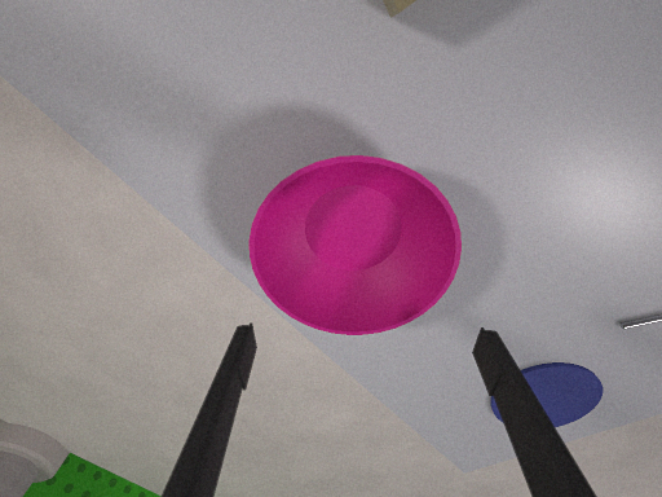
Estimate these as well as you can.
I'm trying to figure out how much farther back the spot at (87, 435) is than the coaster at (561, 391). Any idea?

Around 3.5 in, I think.

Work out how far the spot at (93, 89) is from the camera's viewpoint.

Maybe 7.2 in.

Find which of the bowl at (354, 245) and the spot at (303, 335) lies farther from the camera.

I think the spot at (303, 335).

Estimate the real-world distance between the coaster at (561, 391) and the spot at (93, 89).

Roughly 16.1 in.

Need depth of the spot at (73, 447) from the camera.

The spot at (73, 447) sits about 15.5 in away.

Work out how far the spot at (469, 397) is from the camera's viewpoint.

12.1 in, roughly.

